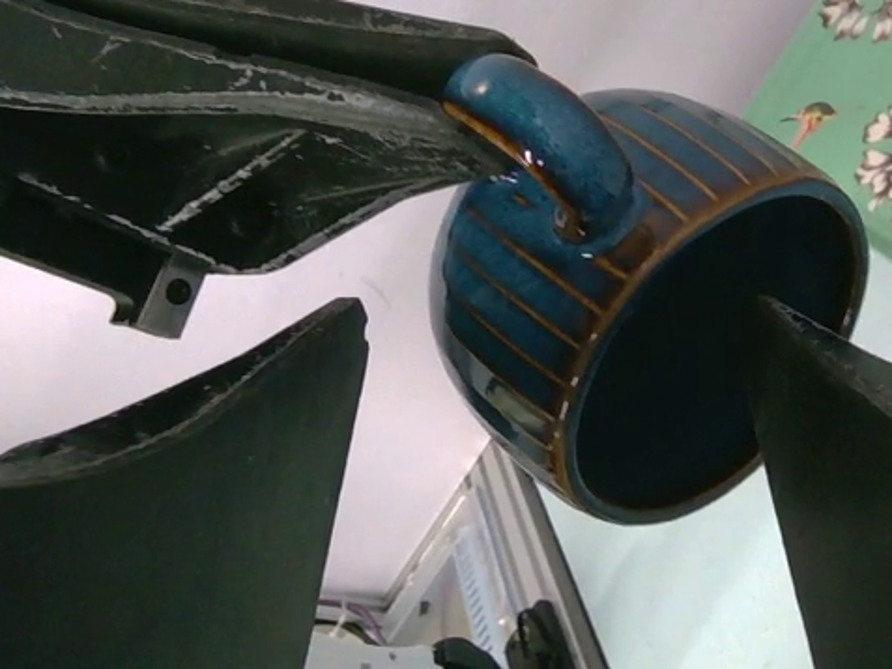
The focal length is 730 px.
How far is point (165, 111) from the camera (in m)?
0.12
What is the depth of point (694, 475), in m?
0.16
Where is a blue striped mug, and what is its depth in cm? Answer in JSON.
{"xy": [599, 270], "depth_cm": 11.8}
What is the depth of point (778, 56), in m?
0.67
